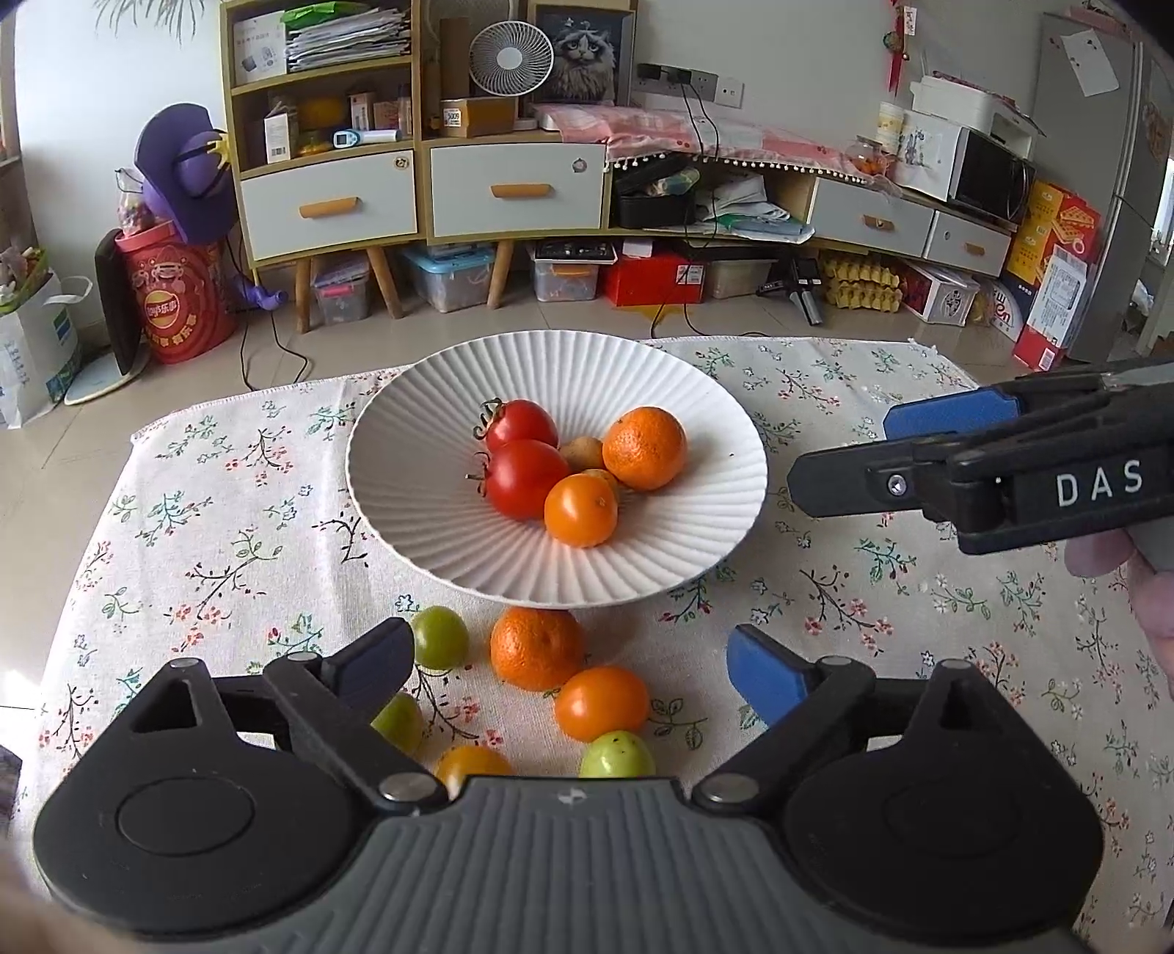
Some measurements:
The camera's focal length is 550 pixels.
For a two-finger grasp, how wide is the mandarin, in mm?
Approximately 37 millimeters.

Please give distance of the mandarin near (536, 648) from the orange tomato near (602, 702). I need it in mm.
Approximately 32 millimeters.

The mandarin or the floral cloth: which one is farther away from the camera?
The floral cloth.

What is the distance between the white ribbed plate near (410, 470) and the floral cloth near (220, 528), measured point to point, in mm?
Approximately 123 millimeters.

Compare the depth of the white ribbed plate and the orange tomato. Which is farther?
The white ribbed plate.

